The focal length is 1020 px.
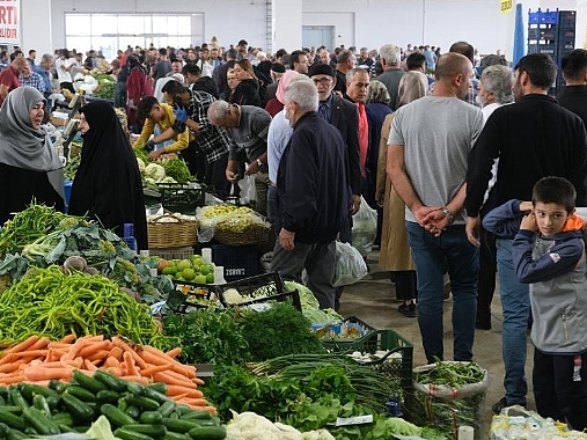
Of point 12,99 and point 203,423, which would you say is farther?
point 12,99

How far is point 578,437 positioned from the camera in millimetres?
4480

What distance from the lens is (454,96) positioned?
5803 mm

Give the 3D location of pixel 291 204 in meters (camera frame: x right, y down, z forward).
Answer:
(-0.01, -0.10, 6.27)

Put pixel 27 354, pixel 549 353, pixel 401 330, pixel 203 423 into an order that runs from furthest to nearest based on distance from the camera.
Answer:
pixel 401 330
pixel 549 353
pixel 27 354
pixel 203 423

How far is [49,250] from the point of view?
17.3ft

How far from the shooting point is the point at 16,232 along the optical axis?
575 cm

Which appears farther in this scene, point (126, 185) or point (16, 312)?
point (126, 185)

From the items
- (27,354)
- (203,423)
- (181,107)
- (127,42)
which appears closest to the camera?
(203,423)

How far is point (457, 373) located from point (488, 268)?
2.16 m

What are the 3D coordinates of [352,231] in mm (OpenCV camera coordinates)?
(489, 91, 8500)

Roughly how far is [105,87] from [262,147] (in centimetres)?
1296

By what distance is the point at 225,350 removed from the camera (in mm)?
4555

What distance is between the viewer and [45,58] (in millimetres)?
21550

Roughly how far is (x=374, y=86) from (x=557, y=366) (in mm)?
4384

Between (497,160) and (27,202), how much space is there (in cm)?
344

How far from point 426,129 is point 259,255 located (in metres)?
3.03

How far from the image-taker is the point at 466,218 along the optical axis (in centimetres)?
575

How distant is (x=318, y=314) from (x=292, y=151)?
1.06 metres

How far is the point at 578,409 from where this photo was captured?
4982 millimetres

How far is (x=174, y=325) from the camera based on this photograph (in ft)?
15.2

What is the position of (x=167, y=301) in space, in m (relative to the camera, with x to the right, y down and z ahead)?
(-0.66, 0.43, 5.35)

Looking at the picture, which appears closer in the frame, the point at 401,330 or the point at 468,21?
the point at 401,330
